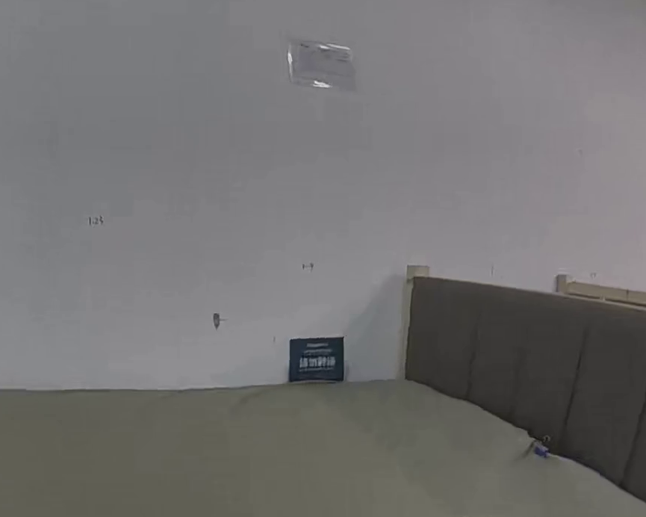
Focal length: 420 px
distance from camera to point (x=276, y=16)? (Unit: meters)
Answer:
1.21 metres
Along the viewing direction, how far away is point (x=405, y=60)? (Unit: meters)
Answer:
1.39 metres
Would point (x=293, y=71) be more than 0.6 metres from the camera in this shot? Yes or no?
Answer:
Yes
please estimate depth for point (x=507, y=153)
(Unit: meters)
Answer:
1.57 metres
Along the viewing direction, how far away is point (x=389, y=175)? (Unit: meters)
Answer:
1.35 metres
